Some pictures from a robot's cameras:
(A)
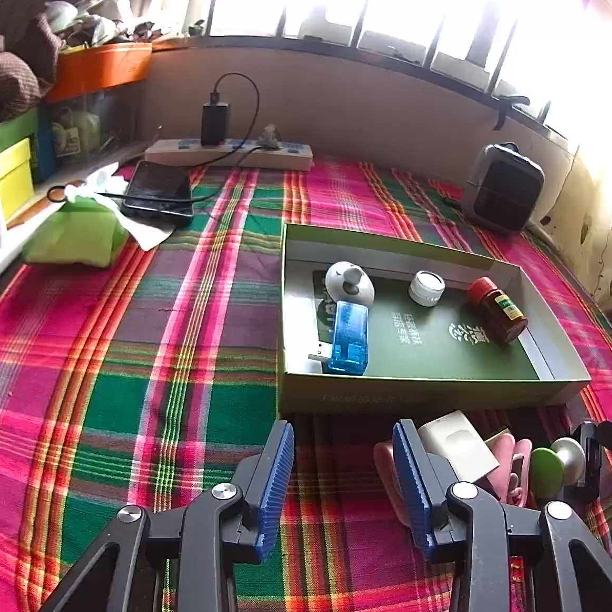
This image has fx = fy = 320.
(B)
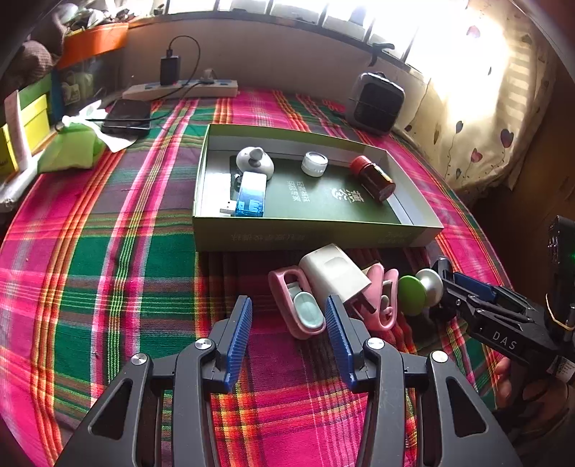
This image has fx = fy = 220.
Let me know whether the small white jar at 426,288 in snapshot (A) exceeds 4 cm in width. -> no
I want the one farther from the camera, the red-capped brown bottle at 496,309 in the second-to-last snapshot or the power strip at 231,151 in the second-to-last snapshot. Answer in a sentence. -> Depth comparison of the red-capped brown bottle at 496,309 in the second-to-last snapshot and the power strip at 231,151 in the second-to-last snapshot: the farther is the power strip.
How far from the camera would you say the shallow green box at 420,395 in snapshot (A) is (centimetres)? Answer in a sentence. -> The shallow green box at 420,395 in snapshot (A) lies at roughly 17.2 cm from the camera.
